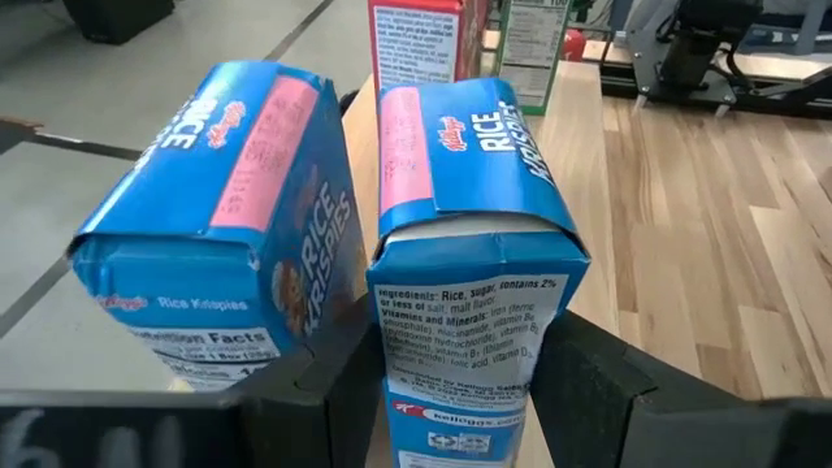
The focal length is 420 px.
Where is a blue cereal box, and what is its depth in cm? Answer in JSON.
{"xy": [215, 255], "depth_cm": 7.9}
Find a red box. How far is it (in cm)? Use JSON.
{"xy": [425, 31], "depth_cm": 17.8}
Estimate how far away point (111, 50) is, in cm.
255.5
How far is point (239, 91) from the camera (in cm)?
10.7
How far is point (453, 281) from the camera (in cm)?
7.4
